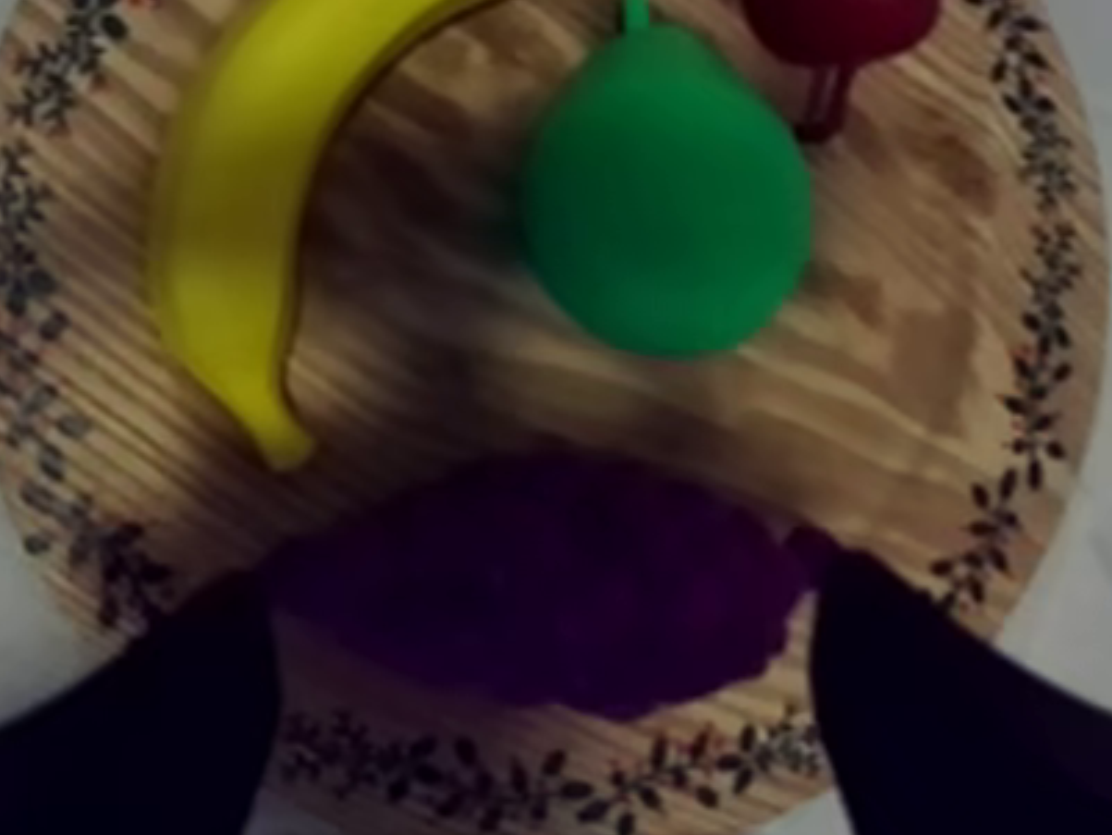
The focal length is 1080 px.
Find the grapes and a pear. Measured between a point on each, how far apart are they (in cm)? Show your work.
Grapes: pixel (544, 583), depth ~ 20.9 cm
Pear: pixel (664, 206), depth ~ 21.5 cm
Offset across the image ~ 7.8 cm
Depth offset = 21.5 - 20.9 = 0.6 cm
Total distance = sqrt(offset across the image**2 + depth offset**2) = sqrt(7.8**2 + 0.6**2) = 7.8 cm
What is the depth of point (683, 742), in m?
0.261
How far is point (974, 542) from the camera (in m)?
0.285
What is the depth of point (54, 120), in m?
0.221
